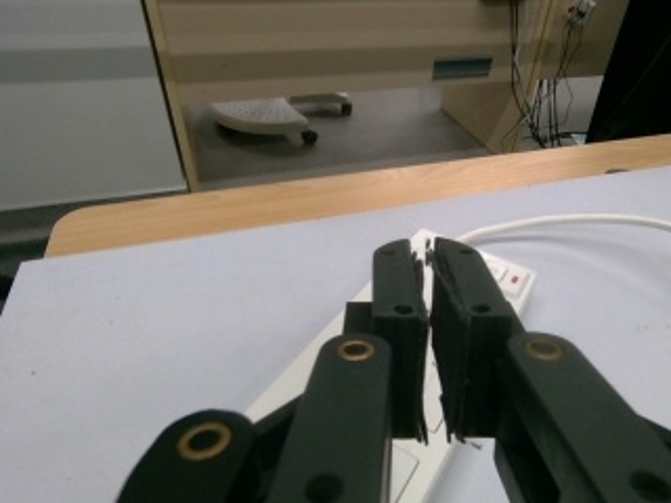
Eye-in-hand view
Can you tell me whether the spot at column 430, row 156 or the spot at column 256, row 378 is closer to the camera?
the spot at column 256, row 378

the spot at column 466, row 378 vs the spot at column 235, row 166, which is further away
the spot at column 235, row 166

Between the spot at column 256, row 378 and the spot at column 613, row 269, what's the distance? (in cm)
26.3 centimetres

